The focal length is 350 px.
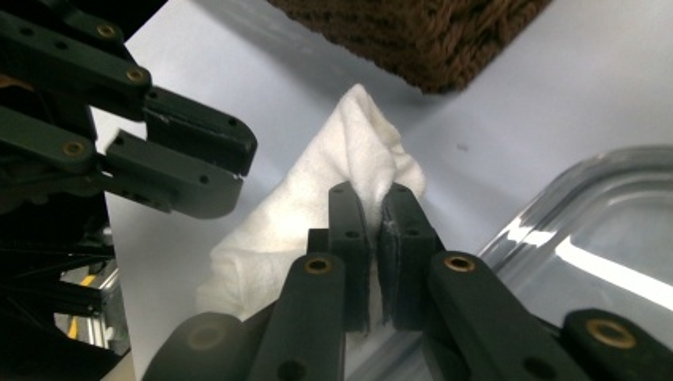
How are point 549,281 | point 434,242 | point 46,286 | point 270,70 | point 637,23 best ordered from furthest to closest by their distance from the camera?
point 46,286 → point 270,70 → point 637,23 → point 549,281 → point 434,242

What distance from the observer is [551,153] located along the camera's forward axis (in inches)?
4.51

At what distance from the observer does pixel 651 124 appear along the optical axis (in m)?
0.10

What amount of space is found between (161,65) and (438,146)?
28.5 cm

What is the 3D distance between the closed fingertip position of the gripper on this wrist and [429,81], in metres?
0.06

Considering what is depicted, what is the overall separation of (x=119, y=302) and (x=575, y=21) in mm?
1558

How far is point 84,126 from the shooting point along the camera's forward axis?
0.446 ft

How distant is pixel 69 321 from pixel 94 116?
4.499 ft

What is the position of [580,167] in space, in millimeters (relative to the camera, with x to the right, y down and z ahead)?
(76, -7, 106)

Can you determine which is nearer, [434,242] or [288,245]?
[434,242]

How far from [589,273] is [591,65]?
75mm

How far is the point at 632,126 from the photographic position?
0.349 feet

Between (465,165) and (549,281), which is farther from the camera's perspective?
(465,165)

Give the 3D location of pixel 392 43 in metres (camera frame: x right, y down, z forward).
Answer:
(0.023, -0.059, 0.140)

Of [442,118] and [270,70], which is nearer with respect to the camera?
[442,118]

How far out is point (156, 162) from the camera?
0.338 ft

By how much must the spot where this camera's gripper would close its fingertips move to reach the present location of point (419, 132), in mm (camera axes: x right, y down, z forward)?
(26, -31, 32)

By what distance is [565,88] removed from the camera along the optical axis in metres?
0.12

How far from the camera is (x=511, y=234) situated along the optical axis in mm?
108

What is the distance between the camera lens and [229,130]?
0.12 m

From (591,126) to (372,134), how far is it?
0.07 meters

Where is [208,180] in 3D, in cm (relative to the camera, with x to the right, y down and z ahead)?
(-4.0, -0.3, 10.8)

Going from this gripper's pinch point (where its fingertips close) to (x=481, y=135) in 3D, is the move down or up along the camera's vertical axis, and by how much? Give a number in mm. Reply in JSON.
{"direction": "up", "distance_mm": 27}

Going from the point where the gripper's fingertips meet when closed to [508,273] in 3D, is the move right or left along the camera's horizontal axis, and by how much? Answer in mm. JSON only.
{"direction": "right", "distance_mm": 43}

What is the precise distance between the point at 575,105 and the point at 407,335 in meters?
0.10

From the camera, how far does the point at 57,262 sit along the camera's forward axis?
4.095ft

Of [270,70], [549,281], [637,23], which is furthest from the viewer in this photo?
[270,70]
